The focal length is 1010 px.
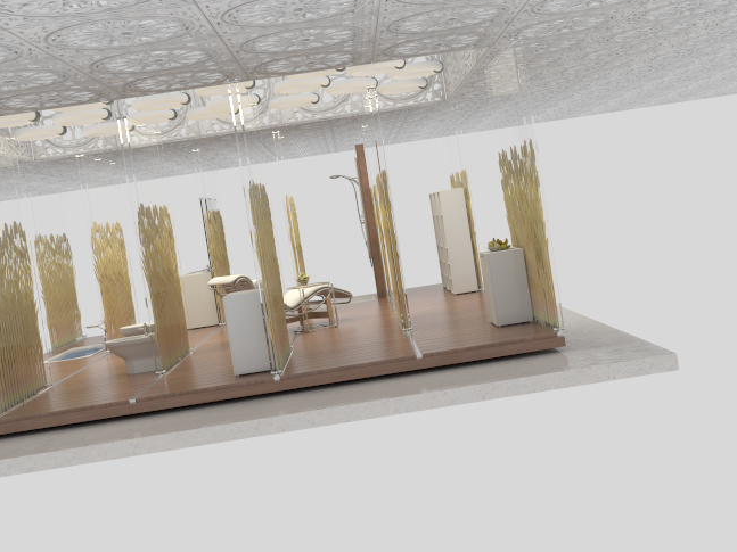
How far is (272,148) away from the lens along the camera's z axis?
18.8m

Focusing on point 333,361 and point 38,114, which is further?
point 38,114

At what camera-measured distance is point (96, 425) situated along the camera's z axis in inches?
345

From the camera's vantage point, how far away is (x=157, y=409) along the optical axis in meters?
8.77

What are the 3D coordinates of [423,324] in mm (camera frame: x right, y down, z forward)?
(599, 532, 11049)

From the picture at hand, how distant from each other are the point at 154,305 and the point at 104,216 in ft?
13.4

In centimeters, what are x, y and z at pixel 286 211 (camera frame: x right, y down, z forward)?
(-113, -90, 1396)

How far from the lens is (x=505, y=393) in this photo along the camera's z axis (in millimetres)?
7876

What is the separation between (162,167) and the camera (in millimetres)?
11581

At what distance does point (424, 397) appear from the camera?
7.87 metres

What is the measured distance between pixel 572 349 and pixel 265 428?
9.18 feet

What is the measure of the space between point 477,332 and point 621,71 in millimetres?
6286

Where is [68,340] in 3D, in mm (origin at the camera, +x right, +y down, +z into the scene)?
(-4581, 987, 15674)

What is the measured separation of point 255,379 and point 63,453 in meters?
1.74

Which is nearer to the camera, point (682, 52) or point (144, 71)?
point (144, 71)

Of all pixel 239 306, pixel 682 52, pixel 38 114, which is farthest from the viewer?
pixel 682 52

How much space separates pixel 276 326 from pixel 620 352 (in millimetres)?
2979

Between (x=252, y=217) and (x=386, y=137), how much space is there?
11.6 metres

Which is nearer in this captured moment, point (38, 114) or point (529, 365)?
point (529, 365)

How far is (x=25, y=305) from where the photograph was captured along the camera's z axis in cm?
1009

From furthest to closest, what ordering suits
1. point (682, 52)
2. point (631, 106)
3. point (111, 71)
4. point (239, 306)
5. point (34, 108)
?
point (631, 106) → point (682, 52) → point (34, 108) → point (239, 306) → point (111, 71)

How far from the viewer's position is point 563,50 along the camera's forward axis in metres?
11.3

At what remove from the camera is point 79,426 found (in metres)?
8.85
